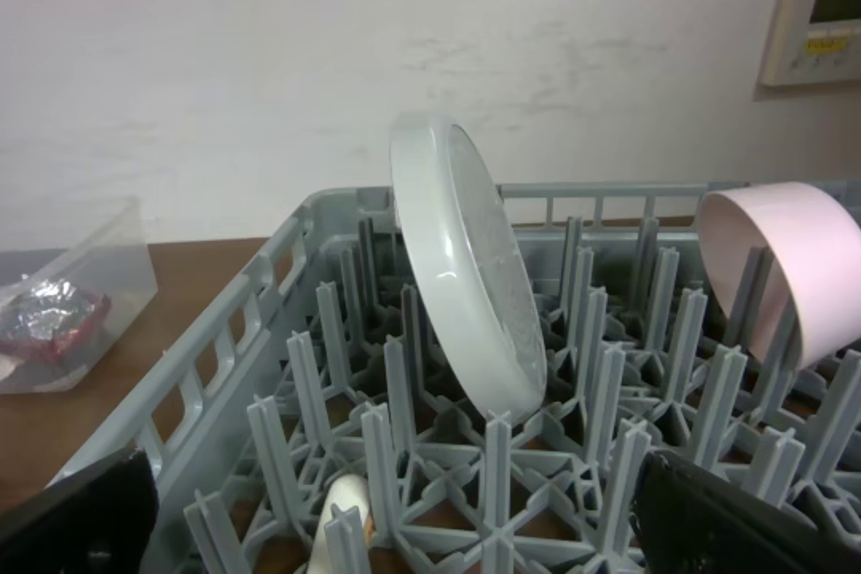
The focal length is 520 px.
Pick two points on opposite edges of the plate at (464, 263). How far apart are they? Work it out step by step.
Real span ~ 15.2 cm
Edge pixels: (417, 114), (518, 416)
Span in the image = sqrt((518 - 417)**2 + (416 - 114)**2) = 318 px
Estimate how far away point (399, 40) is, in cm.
53.0
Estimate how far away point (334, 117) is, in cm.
56.8
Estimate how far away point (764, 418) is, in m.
0.306
